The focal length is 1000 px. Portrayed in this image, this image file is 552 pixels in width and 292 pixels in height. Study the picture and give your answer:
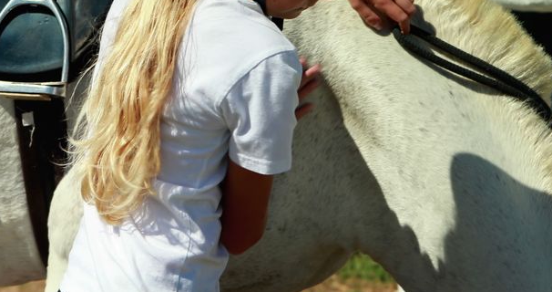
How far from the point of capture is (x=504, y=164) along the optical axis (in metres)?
1.97

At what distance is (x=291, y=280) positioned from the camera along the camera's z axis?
2.12 metres

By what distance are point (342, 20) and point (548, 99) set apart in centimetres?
45

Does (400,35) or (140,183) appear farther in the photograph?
(400,35)

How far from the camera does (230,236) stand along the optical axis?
5.30 ft

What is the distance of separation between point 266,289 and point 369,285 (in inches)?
135

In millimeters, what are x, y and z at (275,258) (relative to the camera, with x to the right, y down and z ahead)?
(-1, 229, 2053)

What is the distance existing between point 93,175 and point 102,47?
0.23 meters

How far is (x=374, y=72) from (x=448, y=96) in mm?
152

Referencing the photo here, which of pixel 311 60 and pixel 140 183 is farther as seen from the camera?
pixel 311 60

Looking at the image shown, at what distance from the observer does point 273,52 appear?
4.75 feet

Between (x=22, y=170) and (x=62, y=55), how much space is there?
30 centimetres

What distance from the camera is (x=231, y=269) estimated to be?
2054 millimetres

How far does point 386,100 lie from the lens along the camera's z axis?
1965 millimetres

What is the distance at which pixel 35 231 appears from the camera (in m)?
2.22

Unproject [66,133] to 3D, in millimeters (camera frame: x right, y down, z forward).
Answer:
(-442, -26, 2107)

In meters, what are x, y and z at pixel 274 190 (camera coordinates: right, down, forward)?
(0.00, 0.09, 2.01)

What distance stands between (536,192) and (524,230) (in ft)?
0.28

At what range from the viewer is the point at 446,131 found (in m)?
1.96

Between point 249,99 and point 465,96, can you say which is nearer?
point 249,99

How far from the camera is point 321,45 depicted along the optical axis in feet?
6.60
